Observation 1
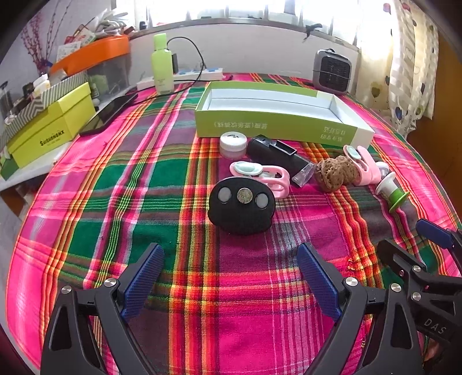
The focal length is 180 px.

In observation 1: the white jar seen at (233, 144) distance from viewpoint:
16 centimeters
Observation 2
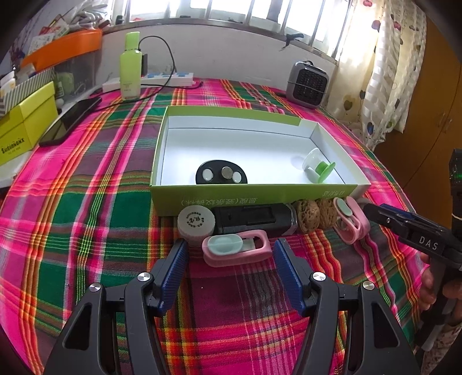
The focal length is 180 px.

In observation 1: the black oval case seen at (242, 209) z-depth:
12 centimeters
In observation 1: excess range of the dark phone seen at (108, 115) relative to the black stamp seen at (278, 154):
11 centimeters
